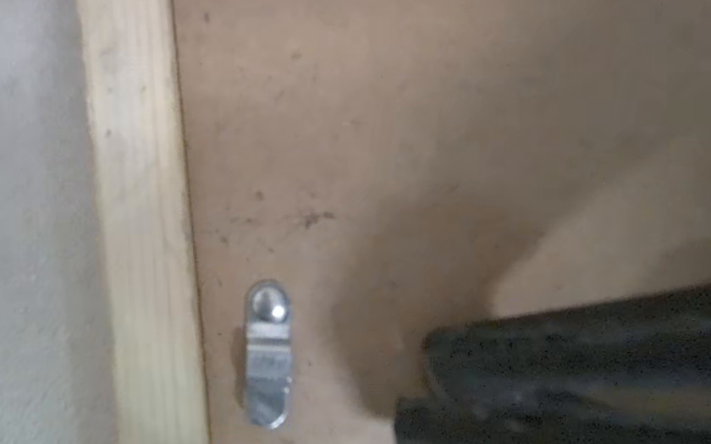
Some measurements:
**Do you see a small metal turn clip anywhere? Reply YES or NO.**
YES

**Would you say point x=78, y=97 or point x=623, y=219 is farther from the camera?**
point x=623, y=219

